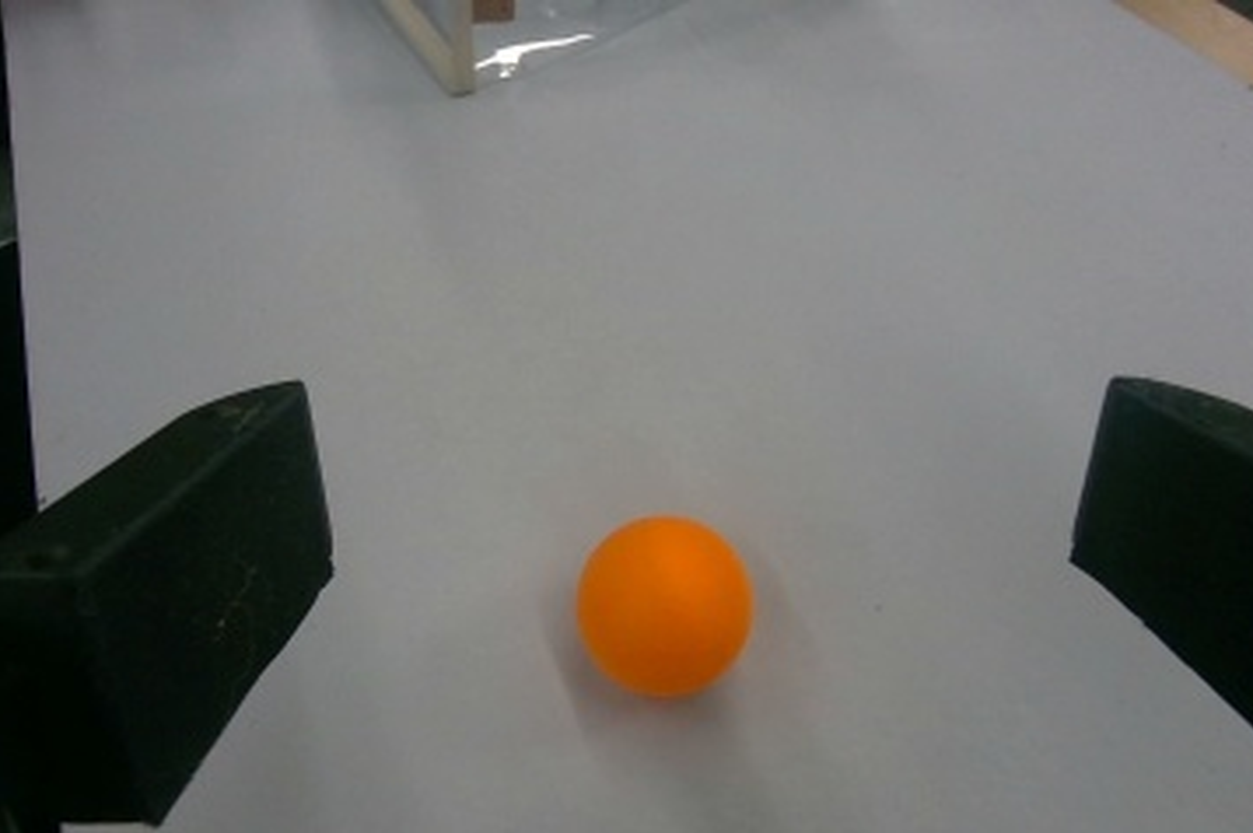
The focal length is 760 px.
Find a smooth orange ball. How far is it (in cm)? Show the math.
Position in the image: (666, 603)
Edges: (665, 519), (665, 694)
Apparent span = 694 - 519 = 175 px
Real span ≈ 3.7 cm
Distance = focal length * real span / apparent span = 760 * 3.7 / 175 = 16.1 cm
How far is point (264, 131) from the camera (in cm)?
29.9
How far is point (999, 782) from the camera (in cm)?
17.4
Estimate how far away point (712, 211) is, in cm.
28.2
